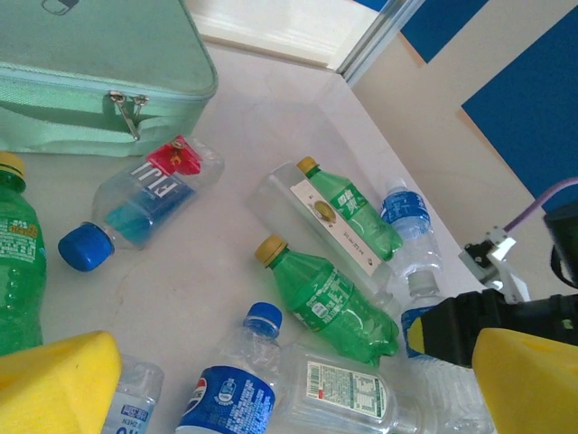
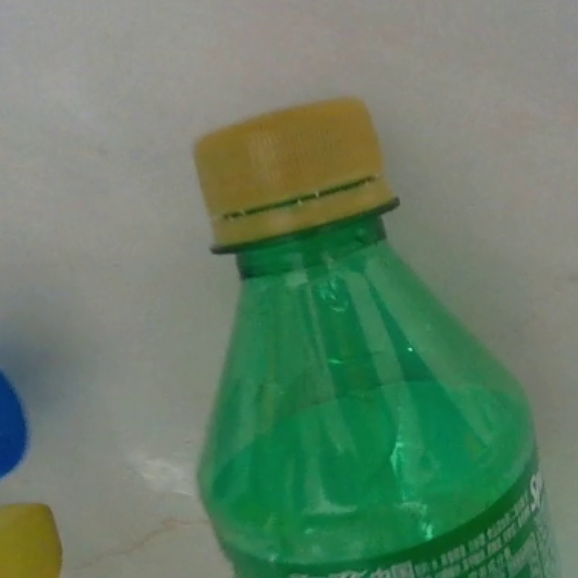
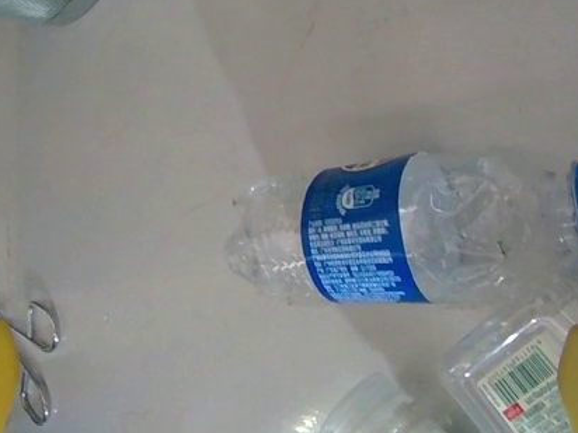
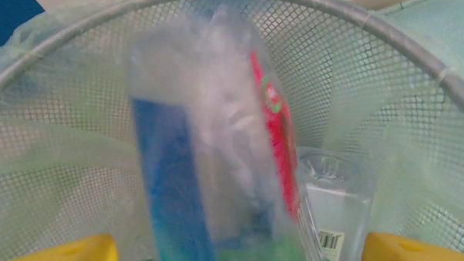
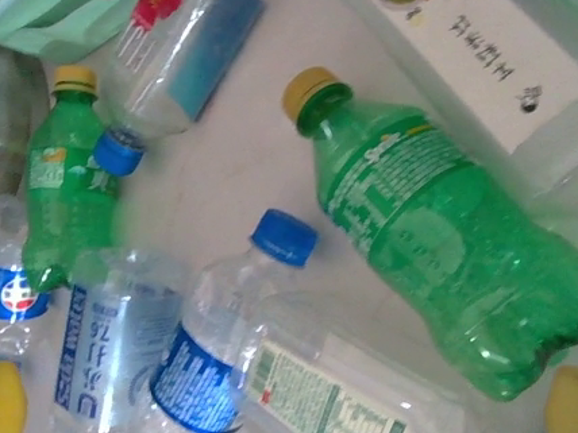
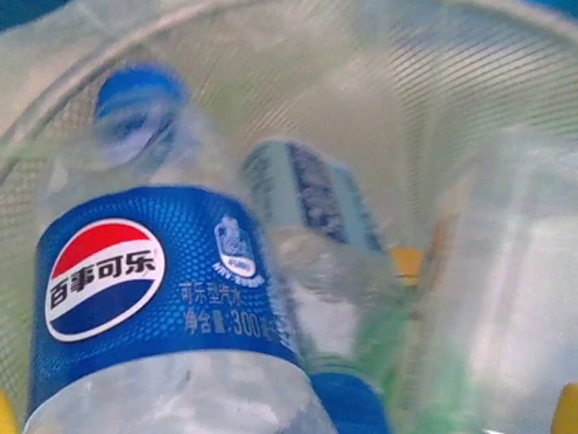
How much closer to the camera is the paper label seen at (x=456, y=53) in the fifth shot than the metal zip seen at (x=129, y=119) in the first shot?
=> 10.4 centimetres
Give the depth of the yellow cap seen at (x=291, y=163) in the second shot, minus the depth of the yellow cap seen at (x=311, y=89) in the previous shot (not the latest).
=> -15.4 centimetres
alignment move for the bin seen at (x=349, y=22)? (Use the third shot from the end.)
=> 5.2 centimetres right, then 5.9 centimetres up
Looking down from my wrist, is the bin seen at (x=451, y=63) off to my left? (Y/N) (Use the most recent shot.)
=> N
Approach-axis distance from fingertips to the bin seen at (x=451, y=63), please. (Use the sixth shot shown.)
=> Around 14.9 centimetres
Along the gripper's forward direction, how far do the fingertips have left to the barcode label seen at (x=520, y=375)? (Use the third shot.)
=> Around 4.4 centimetres
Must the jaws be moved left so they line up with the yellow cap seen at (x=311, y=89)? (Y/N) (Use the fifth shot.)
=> N
